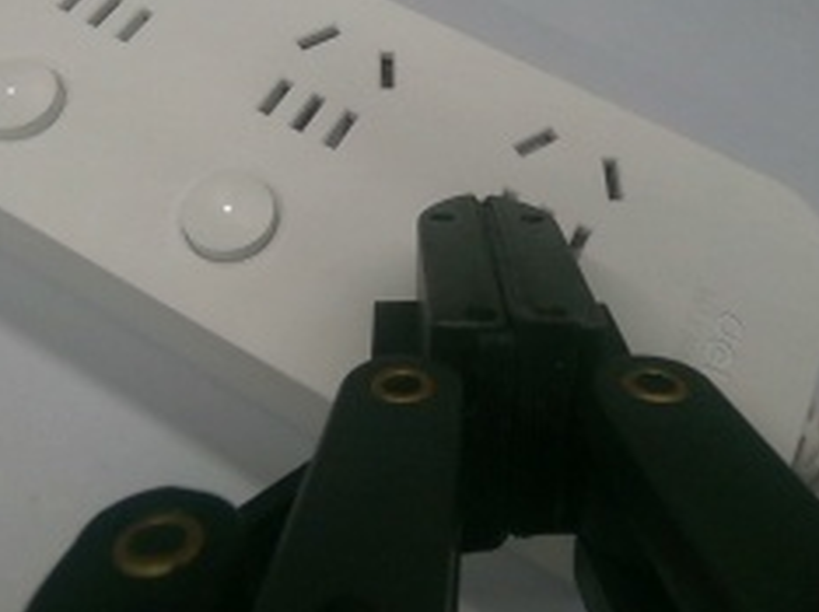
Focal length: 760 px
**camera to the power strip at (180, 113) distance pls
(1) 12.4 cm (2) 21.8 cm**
1

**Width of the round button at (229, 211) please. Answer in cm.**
1.5 cm

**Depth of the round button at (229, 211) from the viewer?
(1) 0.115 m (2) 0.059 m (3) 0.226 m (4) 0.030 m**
1

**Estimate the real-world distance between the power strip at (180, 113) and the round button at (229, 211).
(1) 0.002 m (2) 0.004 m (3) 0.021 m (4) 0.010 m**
3

